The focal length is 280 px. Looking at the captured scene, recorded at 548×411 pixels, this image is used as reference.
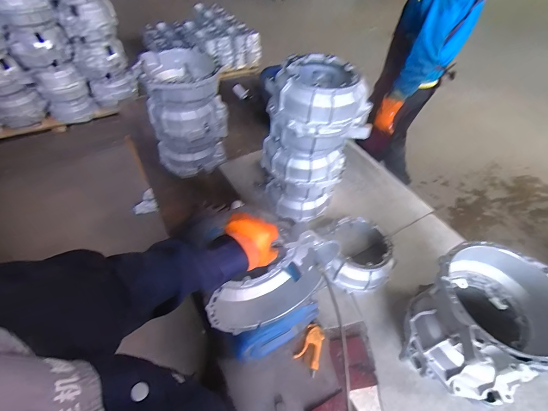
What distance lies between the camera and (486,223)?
2028mm

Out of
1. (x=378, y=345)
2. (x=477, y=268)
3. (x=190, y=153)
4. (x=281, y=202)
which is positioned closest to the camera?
(x=477, y=268)

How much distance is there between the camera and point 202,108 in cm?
124.4

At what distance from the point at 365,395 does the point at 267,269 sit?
505 mm

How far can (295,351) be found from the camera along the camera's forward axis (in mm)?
953

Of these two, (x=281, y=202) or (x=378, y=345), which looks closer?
(x=378, y=345)

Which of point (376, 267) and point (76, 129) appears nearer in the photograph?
point (376, 267)

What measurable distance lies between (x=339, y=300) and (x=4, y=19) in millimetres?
2704

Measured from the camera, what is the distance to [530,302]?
801mm

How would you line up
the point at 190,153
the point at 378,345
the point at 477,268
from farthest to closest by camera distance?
the point at 190,153 > the point at 378,345 > the point at 477,268

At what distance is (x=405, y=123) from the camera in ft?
5.330

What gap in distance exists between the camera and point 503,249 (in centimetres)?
80.9

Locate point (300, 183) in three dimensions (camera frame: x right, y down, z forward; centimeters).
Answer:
(10.3, -8.7, 110.6)

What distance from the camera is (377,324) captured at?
104.7 cm

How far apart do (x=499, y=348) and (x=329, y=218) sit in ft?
2.603

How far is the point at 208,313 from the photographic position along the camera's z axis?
2.009 feet

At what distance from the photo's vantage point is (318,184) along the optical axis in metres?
1.125

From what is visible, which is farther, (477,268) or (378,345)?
(378,345)

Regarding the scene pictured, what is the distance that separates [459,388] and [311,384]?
0.417m

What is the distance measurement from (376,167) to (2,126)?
268.9 cm

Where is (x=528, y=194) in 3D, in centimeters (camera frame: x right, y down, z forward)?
(200.8, -9.0, 221.0)

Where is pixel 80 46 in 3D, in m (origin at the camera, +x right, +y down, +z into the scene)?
(-1.393, -1.143, 2.013)

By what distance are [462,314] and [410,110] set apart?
1.127 m
